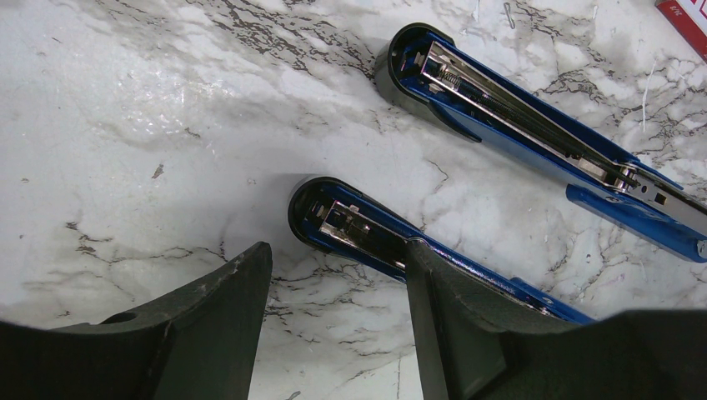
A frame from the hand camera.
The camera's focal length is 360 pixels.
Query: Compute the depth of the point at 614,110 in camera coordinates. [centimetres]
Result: 20.7 cm
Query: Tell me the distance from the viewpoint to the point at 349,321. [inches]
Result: 7.0 in
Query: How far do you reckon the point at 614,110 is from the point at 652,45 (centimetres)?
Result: 4.3 cm
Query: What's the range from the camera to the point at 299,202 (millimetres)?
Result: 146 mm
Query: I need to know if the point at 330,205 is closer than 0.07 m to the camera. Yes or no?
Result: No
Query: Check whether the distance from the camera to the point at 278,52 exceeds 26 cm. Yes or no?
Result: No
